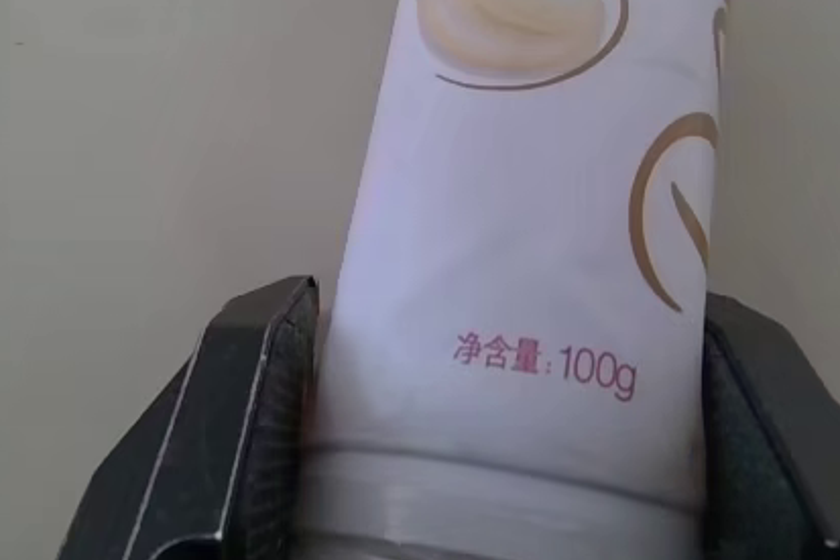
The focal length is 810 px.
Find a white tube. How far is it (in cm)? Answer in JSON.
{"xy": [503, 481], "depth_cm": 7.1}
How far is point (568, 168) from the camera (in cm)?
8.3
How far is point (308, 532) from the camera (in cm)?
7.4
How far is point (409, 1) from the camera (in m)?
0.10
